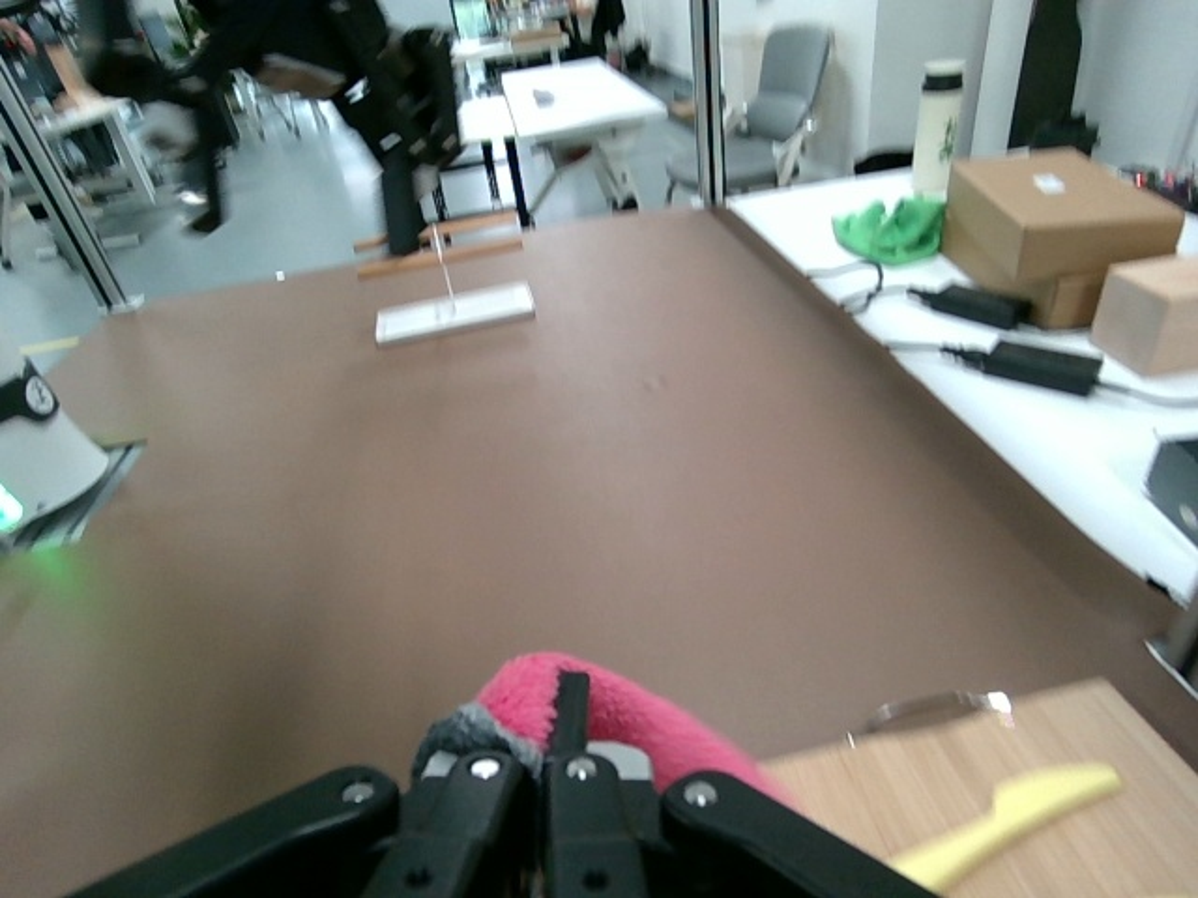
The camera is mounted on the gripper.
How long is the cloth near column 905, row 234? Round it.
about 0.16 m
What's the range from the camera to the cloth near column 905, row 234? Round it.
about 1.09 m
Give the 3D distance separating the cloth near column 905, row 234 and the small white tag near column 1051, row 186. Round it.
about 0.20 m
